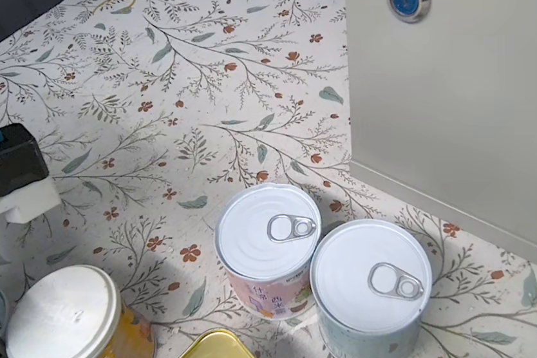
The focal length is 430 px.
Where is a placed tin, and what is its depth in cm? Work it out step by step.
Position in the image: (369, 263)
Opposite edges: (311, 285), (428, 302)
Size in the image = √((428 - 311)² + (302 - 285)²) = 118 px
Physical size ≈ 7.1 cm
Distance = focal length · physical size / size in the image = 430 · 7.1 / 118 = 25.9 cm
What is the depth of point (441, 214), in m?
0.353
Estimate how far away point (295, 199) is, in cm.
31.1
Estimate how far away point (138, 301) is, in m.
0.343
